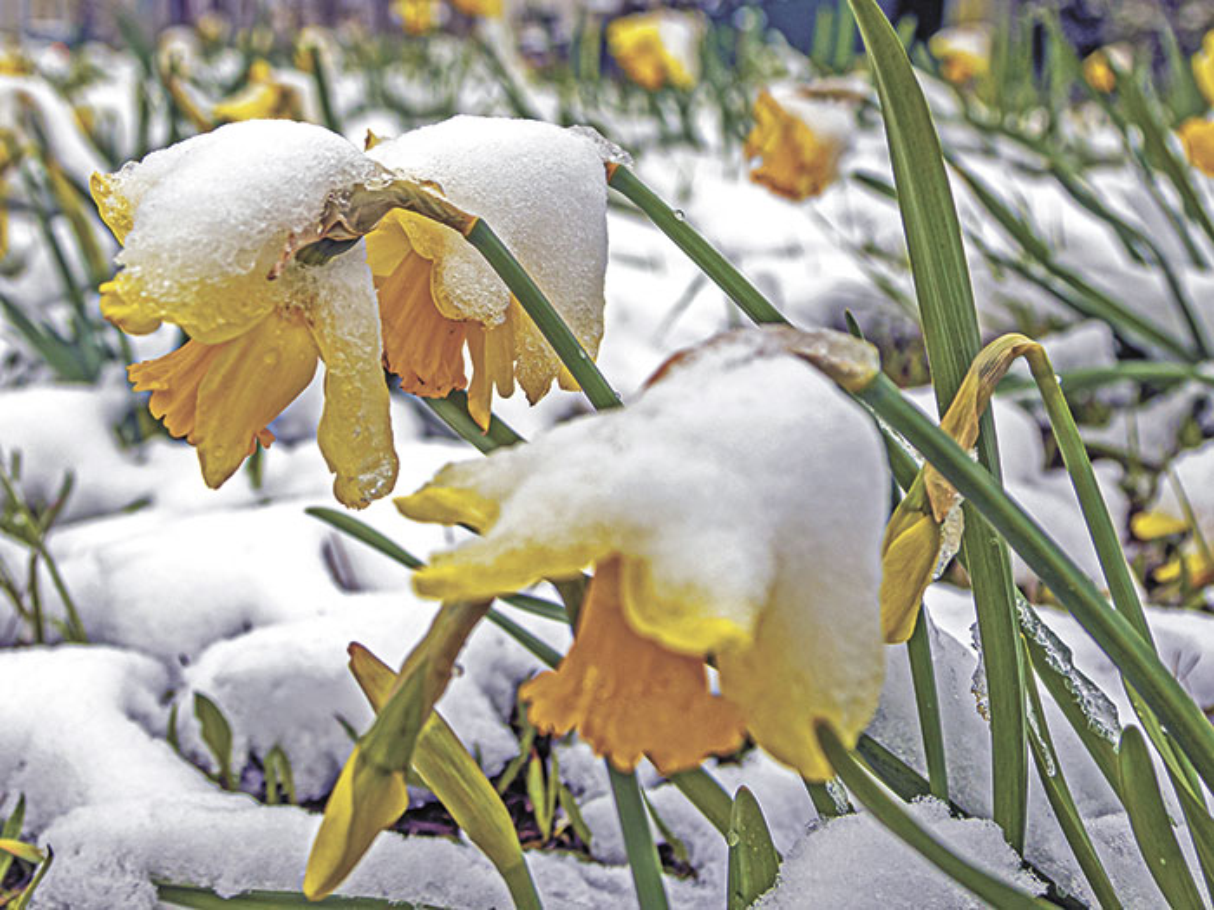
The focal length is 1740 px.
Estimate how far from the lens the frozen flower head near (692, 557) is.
It's about 22.3 cm away.

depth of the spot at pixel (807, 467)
Maybe 23.2 cm.

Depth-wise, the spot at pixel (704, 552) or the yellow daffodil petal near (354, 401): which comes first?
Pretty sure it's the spot at pixel (704, 552).

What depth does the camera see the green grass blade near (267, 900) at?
The depth is 31.0 cm.

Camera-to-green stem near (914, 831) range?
27.3 cm from the camera.

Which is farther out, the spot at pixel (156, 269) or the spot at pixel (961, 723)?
The more distant is the spot at pixel (961, 723).

